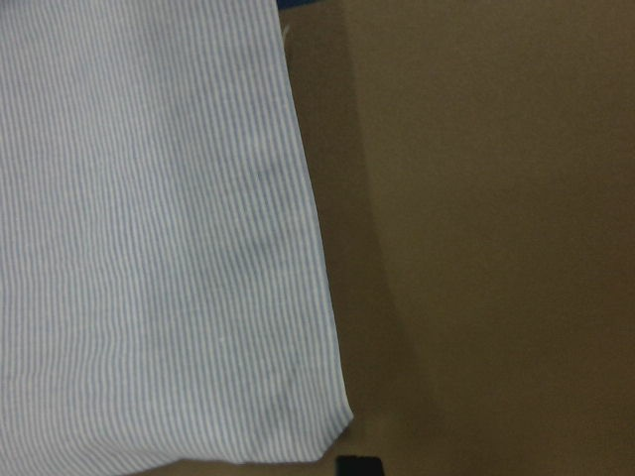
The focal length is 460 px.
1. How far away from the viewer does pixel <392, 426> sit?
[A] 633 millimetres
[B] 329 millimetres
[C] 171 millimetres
[C] 171 millimetres
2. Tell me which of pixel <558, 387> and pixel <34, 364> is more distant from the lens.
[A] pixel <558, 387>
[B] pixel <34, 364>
[B] pixel <34, 364>
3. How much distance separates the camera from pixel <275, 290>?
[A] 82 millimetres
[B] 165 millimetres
[B] 165 millimetres
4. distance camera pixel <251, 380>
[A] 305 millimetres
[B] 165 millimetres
[B] 165 millimetres
